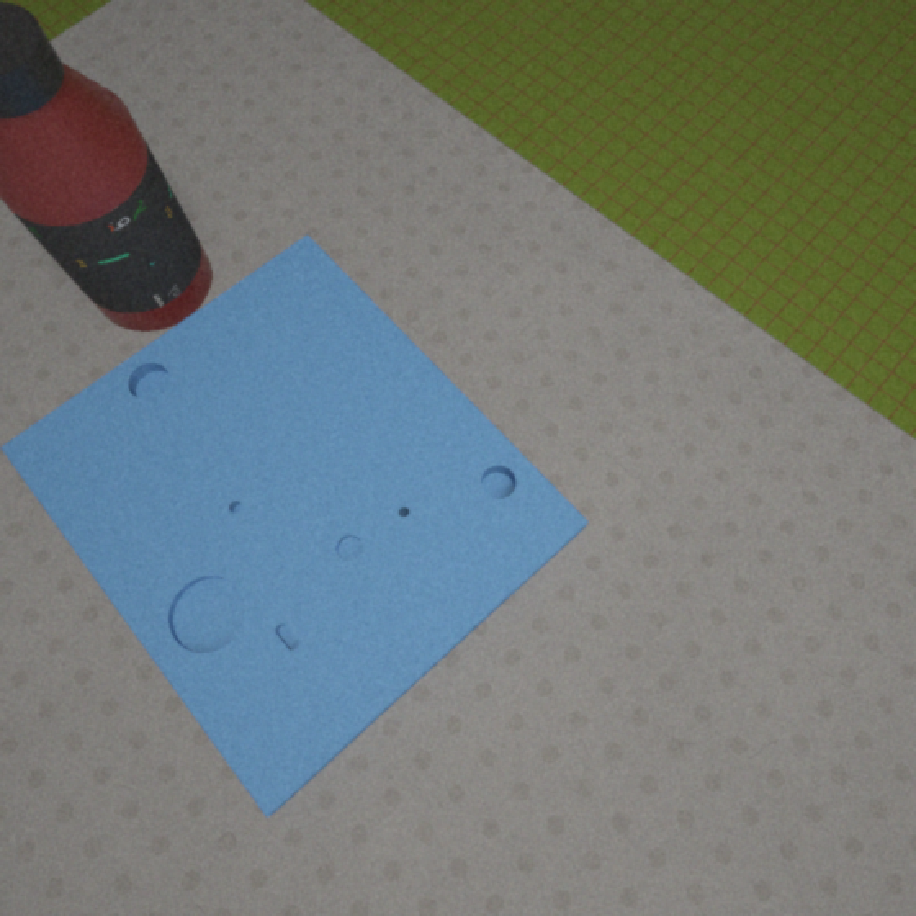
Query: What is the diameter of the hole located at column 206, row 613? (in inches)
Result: 1 in
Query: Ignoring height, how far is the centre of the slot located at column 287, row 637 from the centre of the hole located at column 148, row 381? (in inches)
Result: 5 in
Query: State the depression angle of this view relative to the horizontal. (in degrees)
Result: 70°
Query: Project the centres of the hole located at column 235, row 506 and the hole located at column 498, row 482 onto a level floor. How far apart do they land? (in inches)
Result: 4 in
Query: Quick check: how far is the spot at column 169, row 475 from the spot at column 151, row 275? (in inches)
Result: 3 in
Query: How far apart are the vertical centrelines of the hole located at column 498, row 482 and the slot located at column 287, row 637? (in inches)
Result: 4 in
